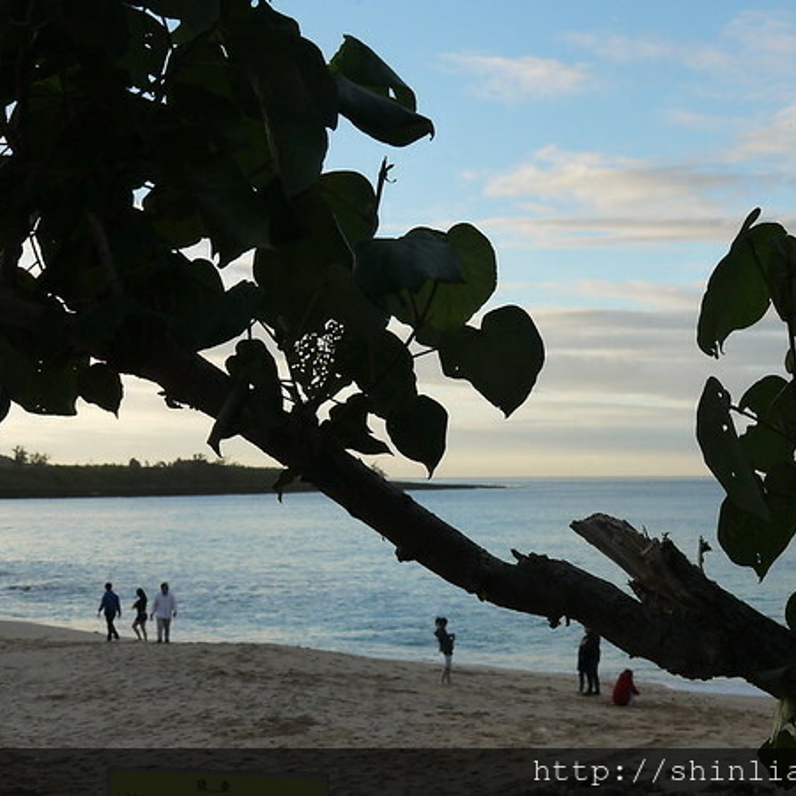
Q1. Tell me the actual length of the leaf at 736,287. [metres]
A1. 0.13 m

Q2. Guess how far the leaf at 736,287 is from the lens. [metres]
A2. 1.62 m

